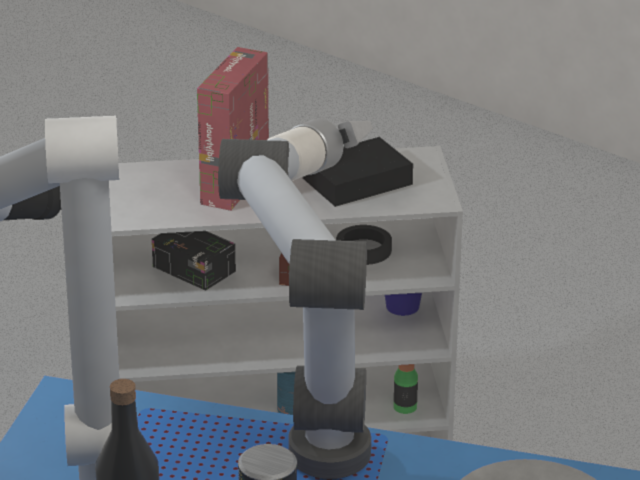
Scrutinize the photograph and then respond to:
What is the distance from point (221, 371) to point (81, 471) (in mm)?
1176

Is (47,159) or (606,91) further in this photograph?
(606,91)

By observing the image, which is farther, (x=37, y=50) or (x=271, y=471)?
(x=37, y=50)

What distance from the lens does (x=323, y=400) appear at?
2.779 metres

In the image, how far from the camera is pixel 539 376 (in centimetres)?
463.6

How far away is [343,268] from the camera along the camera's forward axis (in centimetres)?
261.2

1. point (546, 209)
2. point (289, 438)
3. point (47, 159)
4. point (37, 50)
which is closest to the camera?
point (47, 159)

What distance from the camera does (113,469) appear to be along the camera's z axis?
8.254ft

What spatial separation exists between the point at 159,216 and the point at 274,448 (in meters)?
1.057

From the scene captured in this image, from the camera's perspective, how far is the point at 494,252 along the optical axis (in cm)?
507.9

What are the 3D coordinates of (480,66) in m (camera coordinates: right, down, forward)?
(0.426, -0.461, 5.660)

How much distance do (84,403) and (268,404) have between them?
1.421 meters

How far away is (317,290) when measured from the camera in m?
2.617

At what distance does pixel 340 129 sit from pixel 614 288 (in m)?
1.955

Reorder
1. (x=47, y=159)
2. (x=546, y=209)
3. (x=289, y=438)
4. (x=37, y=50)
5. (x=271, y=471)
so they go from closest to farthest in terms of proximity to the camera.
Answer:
(x=47, y=159) → (x=271, y=471) → (x=289, y=438) → (x=546, y=209) → (x=37, y=50)

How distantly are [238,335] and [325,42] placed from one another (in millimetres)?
2188

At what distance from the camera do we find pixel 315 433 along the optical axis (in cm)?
282.3

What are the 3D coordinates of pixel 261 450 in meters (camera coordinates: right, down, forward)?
(-0.074, 0.267, 2.700)

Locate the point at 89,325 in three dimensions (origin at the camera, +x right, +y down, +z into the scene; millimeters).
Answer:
(-275, 102, 2546)

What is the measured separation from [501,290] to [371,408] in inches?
39.99

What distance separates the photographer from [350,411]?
278.4 centimetres

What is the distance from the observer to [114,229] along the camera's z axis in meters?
3.653
